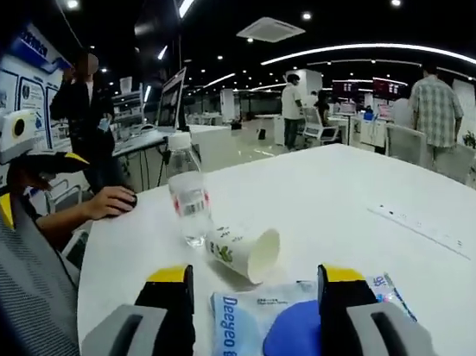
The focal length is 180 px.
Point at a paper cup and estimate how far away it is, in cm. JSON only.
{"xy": [250, 256], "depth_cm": 18.9}
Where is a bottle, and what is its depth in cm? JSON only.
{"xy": [187, 187], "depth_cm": 23.6}
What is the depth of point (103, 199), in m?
0.35
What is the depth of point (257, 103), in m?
5.25
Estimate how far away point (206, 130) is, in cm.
193.5
